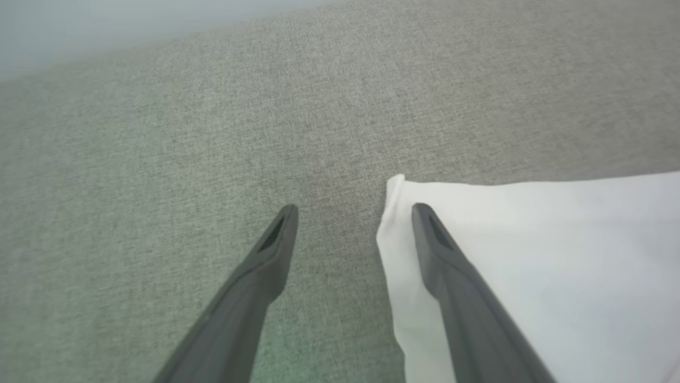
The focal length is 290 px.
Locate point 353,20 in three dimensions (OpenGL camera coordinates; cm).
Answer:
(0.7, 8.6, -14.5)

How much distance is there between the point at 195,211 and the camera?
0.113 meters

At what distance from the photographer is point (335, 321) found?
96 millimetres

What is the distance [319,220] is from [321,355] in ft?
0.153

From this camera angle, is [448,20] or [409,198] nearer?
[409,198]

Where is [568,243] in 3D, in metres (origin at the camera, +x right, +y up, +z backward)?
(0.089, -0.020, -0.104)

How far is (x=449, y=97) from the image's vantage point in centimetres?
12.3

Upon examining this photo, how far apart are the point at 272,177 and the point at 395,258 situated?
0.190 ft

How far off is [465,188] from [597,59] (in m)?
0.096

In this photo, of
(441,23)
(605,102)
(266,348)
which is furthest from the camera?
(441,23)

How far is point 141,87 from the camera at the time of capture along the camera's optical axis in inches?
5.48

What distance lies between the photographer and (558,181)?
0.107 meters

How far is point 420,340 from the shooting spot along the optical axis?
3.62 inches

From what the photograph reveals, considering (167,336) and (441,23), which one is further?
(441,23)

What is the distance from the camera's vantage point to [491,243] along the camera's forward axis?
0.348ft

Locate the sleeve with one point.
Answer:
(561, 263)

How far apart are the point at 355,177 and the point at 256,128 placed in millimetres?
48

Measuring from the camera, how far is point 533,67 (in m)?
0.126
